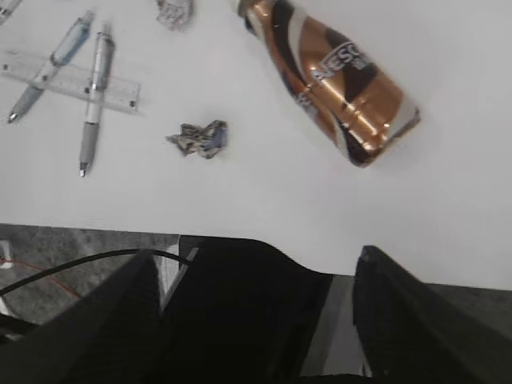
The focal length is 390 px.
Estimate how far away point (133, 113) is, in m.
0.36
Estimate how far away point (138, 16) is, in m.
0.35
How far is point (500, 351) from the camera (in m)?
0.07
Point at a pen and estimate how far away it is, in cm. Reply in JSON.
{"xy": [106, 47], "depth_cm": 36.0}
